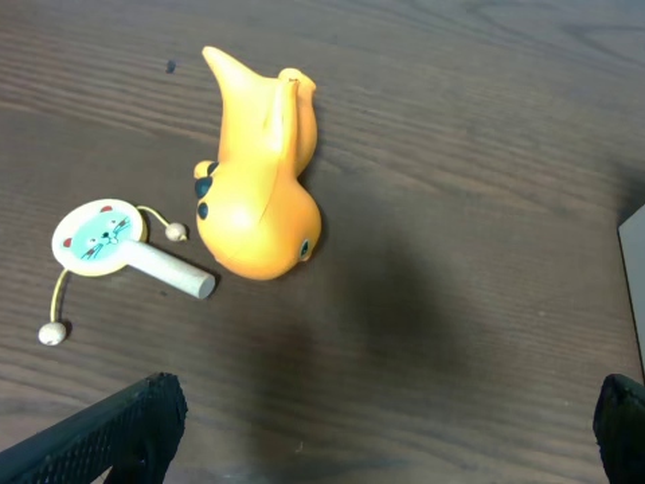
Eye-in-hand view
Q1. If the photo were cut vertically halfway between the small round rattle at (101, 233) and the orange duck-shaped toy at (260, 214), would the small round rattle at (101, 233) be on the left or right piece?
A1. left

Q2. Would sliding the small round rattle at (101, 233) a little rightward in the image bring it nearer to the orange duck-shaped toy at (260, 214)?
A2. yes

